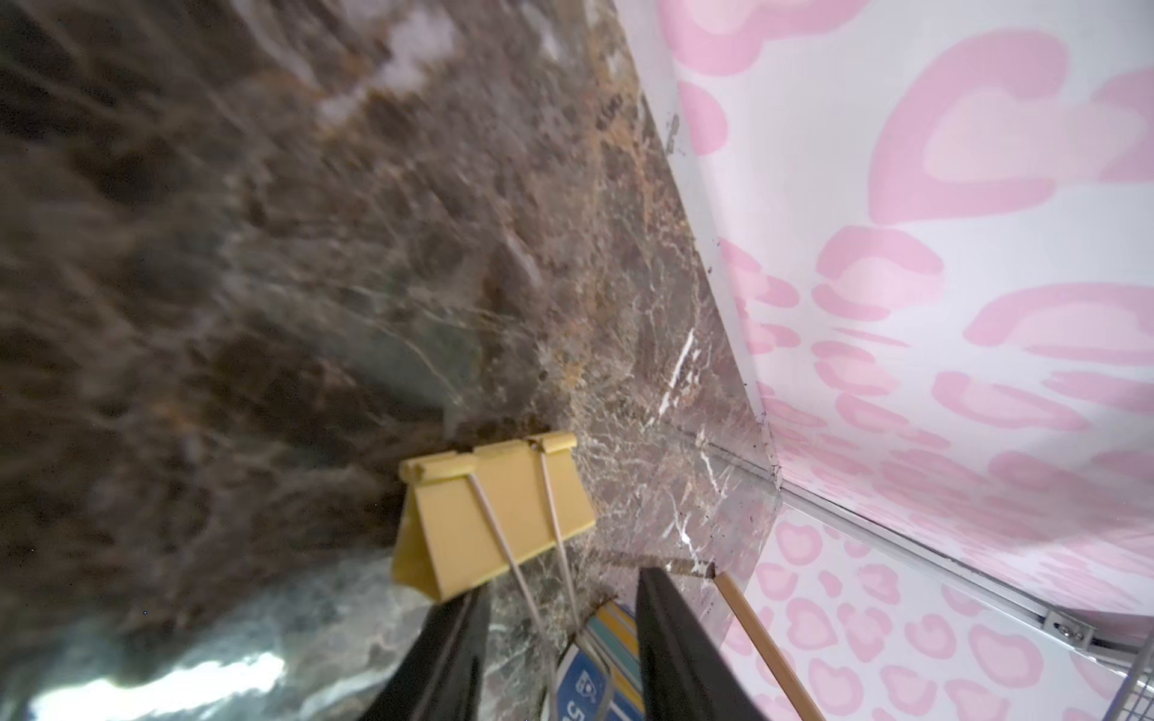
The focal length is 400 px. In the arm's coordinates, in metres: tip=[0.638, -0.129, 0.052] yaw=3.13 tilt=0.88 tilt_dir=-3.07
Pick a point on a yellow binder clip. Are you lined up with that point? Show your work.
Yellow binder clip: at (493, 518)
Where the gripper would land if lowered straight down: (483, 524)
Gap right in the image ≈ -0.008 m (measured in the arm's xy plane; from this camera angle, the point appears right of the landing spot)
Gap up in the image ≈ 0.017 m
Image right, in the arm's axes = (cos(yaw), sin(yaw)) = (cos(3.13), sin(3.13)) = (-1.000, 0.012)
Image up, in the arm's axes = (-sin(yaw), cos(yaw)) = (-0.012, -1.000)
Move = gap right · image right + gap up · image up = -0.008 · (-1.000, 0.012) + 0.017 · (-0.012, -1.000) = (0.008, -0.017) m
Goal = tip + move = (0.638, -0.129) + (0.008, -0.017) = (0.646, -0.146) m
Distance to move = √(0.008² + (-0.017)²) = 0.019 m
Lined up (within 0.02 m)? 0.019 < 0.02, so yes
